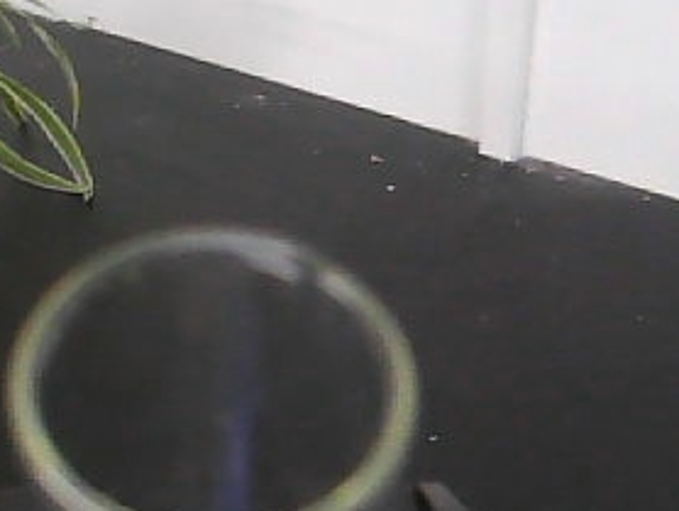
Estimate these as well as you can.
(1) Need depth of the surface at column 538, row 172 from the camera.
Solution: ~0.843 metres.
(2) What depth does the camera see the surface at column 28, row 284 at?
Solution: ~0.727 metres.
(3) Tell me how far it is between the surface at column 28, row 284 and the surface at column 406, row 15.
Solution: ~0.329 metres.
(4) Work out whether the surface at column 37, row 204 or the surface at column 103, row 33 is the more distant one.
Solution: The surface at column 103, row 33.
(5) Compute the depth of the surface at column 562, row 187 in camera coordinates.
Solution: ~0.825 metres.
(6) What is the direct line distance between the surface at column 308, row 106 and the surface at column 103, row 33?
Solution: ~0.218 metres.
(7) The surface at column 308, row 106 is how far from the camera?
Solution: ~0.920 metres.
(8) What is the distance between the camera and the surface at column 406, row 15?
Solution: ~0.860 metres.
